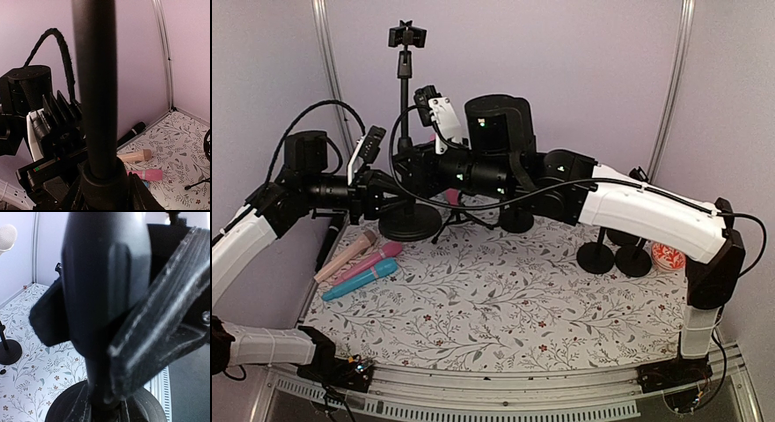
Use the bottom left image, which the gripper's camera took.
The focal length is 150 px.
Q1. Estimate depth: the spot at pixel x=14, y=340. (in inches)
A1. Approx. 19.5 inches.

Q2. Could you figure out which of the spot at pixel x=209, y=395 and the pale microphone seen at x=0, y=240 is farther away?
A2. The spot at pixel x=209, y=395.

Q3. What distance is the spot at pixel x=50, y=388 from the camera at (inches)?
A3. Approx. 16.1 inches.

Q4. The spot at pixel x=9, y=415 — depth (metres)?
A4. Approx. 0.299 metres.

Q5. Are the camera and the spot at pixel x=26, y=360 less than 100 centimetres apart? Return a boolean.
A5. True

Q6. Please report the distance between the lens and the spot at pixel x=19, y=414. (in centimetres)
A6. Approx. 31.3 centimetres.

